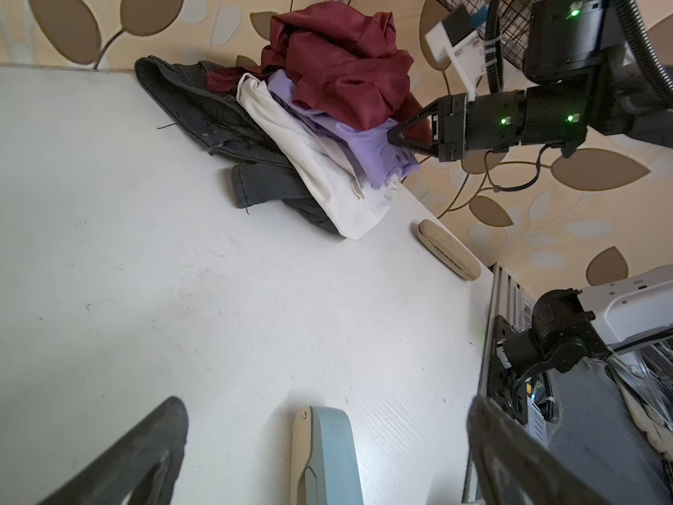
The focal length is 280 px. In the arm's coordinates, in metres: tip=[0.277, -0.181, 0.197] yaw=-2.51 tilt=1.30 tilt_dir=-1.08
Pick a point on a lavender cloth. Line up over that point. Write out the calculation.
Lavender cloth: pixel (362, 144)
Where the gripper would land: (210, 495)
Offset right in the picture ≈ 0.080 m
Offset up in the picture ≈ 0.348 m
Picture right, in the arm's axes = (cos(yaw), sin(yaw)) = (cos(-2.51), sin(-2.51)) = (-0.807, -0.590)
Picture up, in the arm's axes = (-sin(yaw), cos(yaw)) = (0.590, -0.807)
Move = offset right × picture right + offset up × picture up = 0.080 × (-0.807, -0.590) + 0.348 × (0.590, -0.807) = (0.141, -0.328) m
Goal = tip + move = (0.277, -0.181) + (0.141, -0.328) = (0.418, -0.509) m
Length of the move = √(0.141² + (-0.328)²) = 0.357 m
Lined up before the move (within 0.02 m)? 0.357 ≥ 0.02, so no
